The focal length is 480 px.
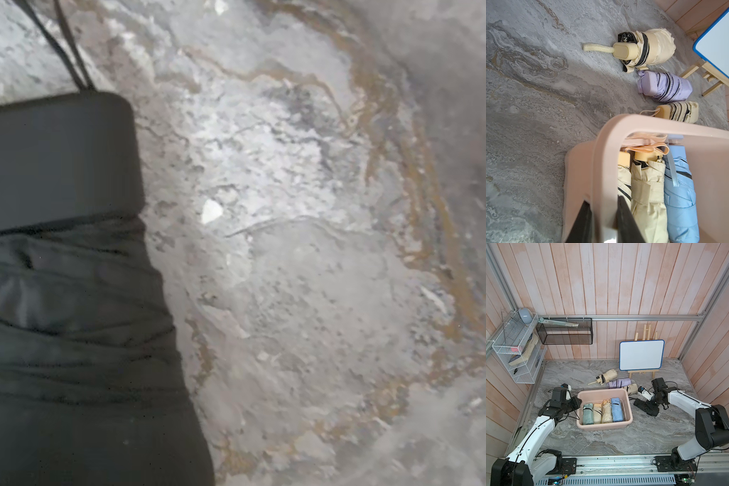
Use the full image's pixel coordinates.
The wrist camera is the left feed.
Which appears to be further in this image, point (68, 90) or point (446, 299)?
point (446, 299)

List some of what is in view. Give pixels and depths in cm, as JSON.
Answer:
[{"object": "black folded umbrella", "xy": [32, 276], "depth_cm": 8.6}]

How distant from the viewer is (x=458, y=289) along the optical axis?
149mm

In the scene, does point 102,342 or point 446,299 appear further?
point 446,299

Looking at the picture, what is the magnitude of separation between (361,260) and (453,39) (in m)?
0.057

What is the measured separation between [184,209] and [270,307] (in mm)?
34

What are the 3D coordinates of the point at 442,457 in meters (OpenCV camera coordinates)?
(0.054, 0.058, 0.154)

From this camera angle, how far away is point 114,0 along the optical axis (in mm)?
112

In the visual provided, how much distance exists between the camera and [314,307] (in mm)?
137

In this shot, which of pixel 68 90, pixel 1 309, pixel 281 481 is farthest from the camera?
pixel 281 481

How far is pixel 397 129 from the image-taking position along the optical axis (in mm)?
138

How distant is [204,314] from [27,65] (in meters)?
0.074

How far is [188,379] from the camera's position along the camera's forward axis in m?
0.127

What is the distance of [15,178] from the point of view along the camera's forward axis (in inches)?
3.28

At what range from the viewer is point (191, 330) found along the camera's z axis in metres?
0.126

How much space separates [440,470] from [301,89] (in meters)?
0.109

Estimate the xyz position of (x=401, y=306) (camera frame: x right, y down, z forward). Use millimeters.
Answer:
(40, 16, 144)

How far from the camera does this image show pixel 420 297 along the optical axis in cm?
14.6
